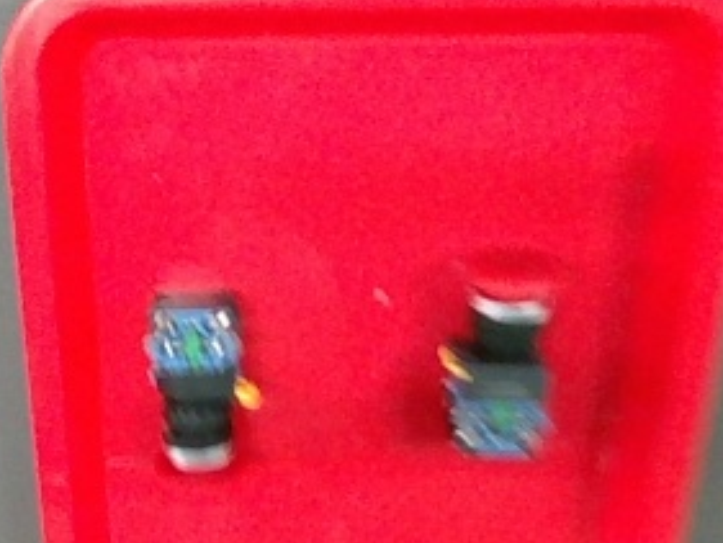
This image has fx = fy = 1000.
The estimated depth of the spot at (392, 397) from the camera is 42 cm.
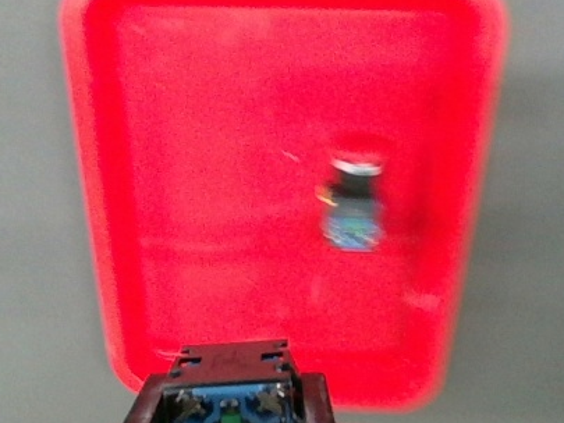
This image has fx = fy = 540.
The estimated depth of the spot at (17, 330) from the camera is 45 cm.
